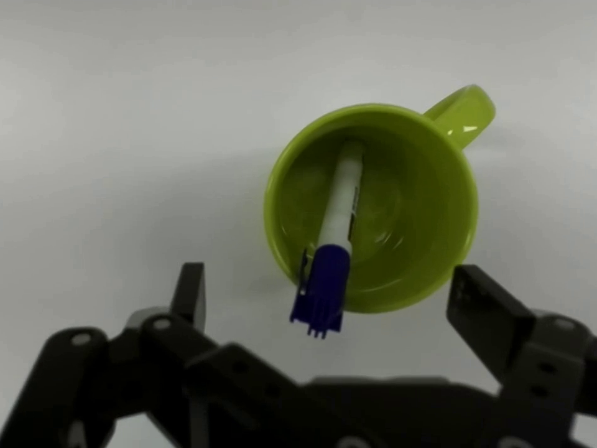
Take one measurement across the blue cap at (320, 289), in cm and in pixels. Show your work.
Actual size ≈ 1.9 cm
Edge pixels: (297, 286), (344, 293)
Apparent size = √((344 - 297)² + (293 - 286)²) = 48 px
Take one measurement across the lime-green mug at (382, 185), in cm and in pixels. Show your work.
Actual size ≈ 8.6 cm
Edge pixels: (368, 104), (403, 307)
Apparent size = √((403 - 368)² + (307 - 104)²) = 206 px
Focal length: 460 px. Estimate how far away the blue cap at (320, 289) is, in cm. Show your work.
Depth = focal length × actual size / apparent size = 460 × 1.9 / 48 = 18.2 cm
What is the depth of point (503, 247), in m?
0.279
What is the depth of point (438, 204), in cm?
21.8
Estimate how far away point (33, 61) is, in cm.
28.3
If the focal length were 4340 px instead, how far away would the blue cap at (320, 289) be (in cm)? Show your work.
Depth = focal length × actual size / apparent size = 4340 × 1.9 / 48 = 171.8 cm
